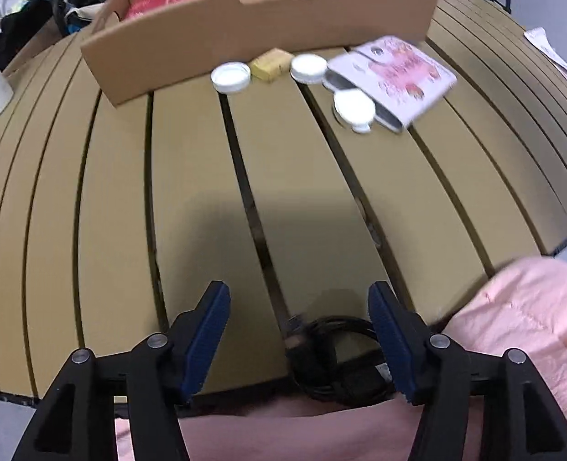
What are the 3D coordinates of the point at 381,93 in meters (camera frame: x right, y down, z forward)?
(0.064, -0.090, 0.162)

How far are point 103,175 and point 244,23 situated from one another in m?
0.149

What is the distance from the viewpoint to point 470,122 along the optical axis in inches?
6.99

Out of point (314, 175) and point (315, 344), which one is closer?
point (315, 344)

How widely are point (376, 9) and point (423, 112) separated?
10.6cm

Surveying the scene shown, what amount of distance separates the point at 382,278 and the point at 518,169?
0.506 ft

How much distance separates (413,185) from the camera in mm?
153

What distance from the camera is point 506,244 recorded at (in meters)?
0.136

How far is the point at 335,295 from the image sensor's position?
0.430 ft

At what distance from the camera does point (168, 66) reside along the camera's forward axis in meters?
0.178

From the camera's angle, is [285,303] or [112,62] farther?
[112,62]

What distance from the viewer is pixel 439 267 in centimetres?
13.3

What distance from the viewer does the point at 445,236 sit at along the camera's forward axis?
5.51 inches

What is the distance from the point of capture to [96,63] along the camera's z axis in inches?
5.74

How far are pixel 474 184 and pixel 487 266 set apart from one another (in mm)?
57

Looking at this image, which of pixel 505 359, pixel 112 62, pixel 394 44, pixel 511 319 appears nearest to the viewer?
pixel 505 359

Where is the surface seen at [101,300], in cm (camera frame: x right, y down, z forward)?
(-10.2, 4.0, 13.0)

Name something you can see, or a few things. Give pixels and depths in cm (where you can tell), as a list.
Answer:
- tabletop [190,179]: 15.8 cm
- cable [332,362]
